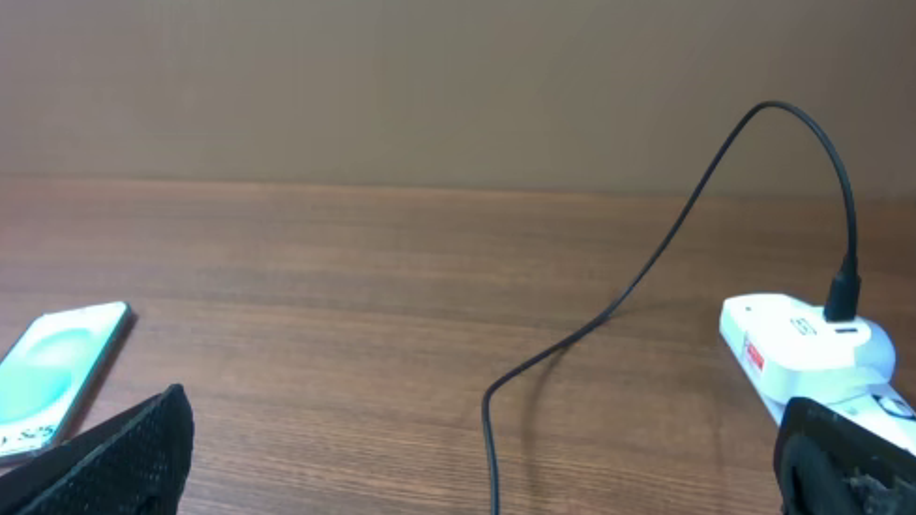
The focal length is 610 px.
the phone depth along approach from the gripper tips - 191 mm.
sideways offset of the phone from fingertips - Left: 277 mm.
